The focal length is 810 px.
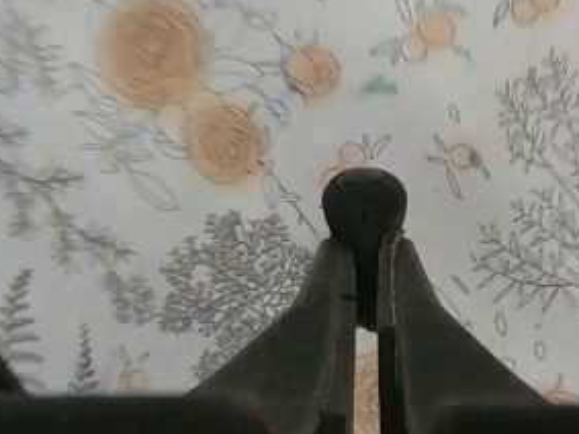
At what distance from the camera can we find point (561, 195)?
0.839 ft

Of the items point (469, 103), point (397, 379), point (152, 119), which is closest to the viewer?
point (397, 379)

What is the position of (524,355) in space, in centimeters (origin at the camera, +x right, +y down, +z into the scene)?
(7.8, 4.6, 26.5)

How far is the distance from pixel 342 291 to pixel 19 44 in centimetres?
22.0

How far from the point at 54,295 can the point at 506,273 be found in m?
0.161

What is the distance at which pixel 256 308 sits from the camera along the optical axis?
285 millimetres

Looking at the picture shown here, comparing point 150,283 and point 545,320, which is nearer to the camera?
point 545,320

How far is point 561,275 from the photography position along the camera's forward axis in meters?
0.259

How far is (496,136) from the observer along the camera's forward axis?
258 mm

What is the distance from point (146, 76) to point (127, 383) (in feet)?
0.359

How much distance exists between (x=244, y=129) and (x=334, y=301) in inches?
6.90

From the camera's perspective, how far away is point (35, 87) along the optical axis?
11.62 inches

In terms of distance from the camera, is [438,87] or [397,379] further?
[438,87]

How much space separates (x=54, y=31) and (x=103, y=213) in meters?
0.067

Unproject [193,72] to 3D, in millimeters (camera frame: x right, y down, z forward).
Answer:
(-33, -50, 280)

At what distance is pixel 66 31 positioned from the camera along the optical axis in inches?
11.41

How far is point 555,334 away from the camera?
0.262 meters

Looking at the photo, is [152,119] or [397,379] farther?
[152,119]

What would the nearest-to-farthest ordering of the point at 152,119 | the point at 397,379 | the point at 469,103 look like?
the point at 397,379, the point at 469,103, the point at 152,119

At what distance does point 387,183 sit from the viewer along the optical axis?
0.145 m

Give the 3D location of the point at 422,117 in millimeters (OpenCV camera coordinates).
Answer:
(44, -33, 263)

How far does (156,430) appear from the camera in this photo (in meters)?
0.036

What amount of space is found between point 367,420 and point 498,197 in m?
0.179
